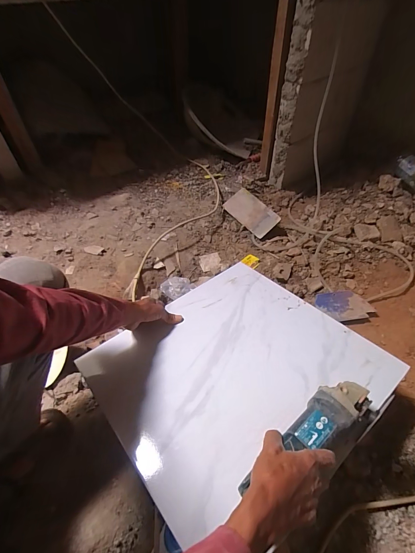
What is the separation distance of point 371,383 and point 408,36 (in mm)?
1332

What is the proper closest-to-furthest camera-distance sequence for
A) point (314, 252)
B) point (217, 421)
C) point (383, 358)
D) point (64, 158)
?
1. point (217, 421)
2. point (383, 358)
3. point (314, 252)
4. point (64, 158)

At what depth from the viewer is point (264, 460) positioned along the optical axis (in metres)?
0.355

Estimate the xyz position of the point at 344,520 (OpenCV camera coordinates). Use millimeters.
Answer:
(247, 438, 479)

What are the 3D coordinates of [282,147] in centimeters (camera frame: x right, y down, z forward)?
(31.7, -51.8, 121.5)

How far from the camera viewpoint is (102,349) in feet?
2.177

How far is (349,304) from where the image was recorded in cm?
82.8

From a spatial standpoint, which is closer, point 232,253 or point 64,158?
point 232,253

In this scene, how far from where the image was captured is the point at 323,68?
106.3 centimetres

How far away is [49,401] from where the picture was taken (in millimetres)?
676

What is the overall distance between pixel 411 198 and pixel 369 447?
1.027m

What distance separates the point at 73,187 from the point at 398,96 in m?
1.403

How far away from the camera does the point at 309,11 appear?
0.901 meters

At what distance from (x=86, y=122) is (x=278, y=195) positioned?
1.008 m

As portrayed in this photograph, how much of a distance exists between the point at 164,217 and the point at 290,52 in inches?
27.46

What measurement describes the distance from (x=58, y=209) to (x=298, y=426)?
1.154m

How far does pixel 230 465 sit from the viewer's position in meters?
0.449

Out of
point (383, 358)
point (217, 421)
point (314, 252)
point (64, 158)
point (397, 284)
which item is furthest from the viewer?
point (64, 158)

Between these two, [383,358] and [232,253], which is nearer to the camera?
[383,358]

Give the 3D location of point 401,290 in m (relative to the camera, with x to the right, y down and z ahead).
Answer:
(0.606, 0.048, 0.867)

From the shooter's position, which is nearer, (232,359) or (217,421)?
(217,421)

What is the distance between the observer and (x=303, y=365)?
1.851 feet

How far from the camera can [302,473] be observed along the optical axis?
34.0 centimetres
